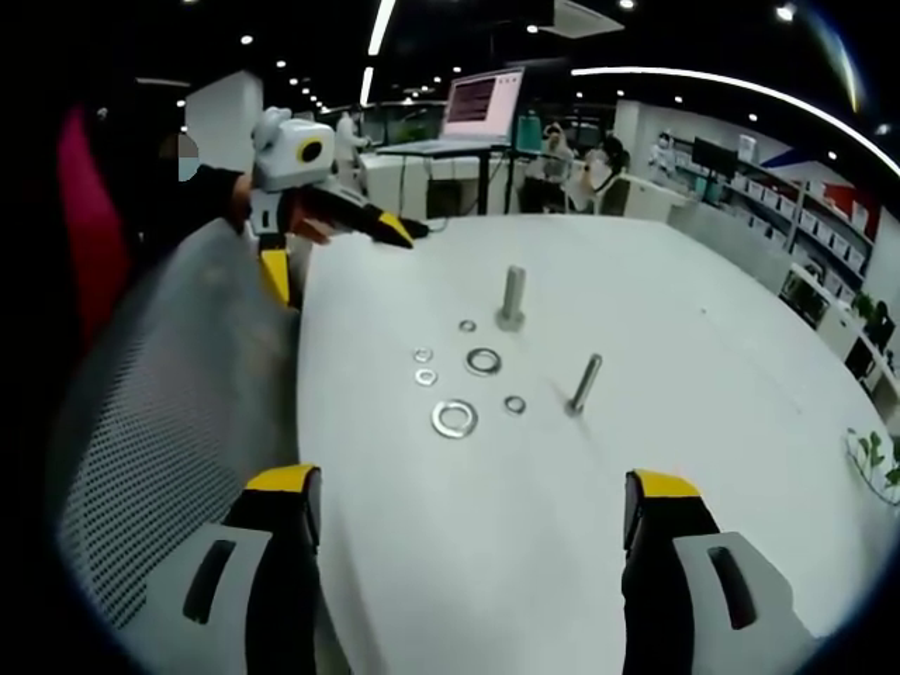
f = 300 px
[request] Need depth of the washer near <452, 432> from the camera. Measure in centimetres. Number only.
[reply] 22.1
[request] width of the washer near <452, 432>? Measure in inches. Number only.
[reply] 1.4
